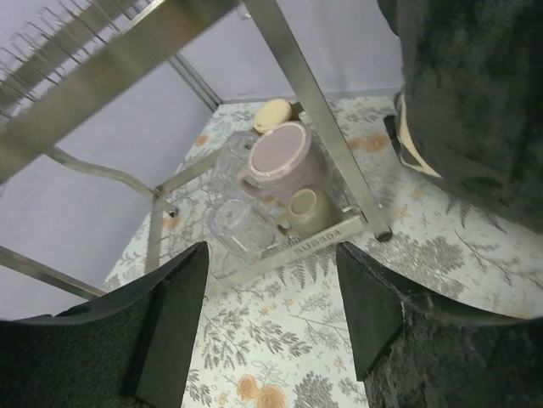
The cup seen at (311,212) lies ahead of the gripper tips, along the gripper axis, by 172 mm.
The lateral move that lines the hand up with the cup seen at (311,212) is 45 mm right.
